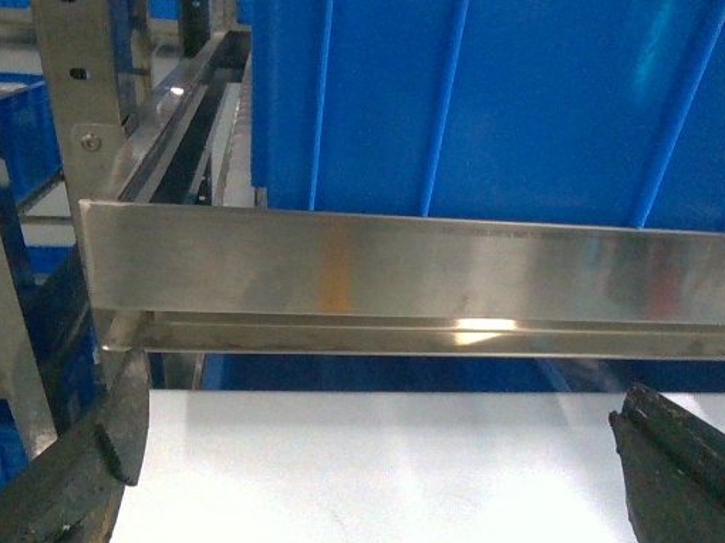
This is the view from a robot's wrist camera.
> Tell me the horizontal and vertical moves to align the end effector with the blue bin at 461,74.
right: 6.4cm, up: 1.2cm
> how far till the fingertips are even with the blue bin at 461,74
24.0cm
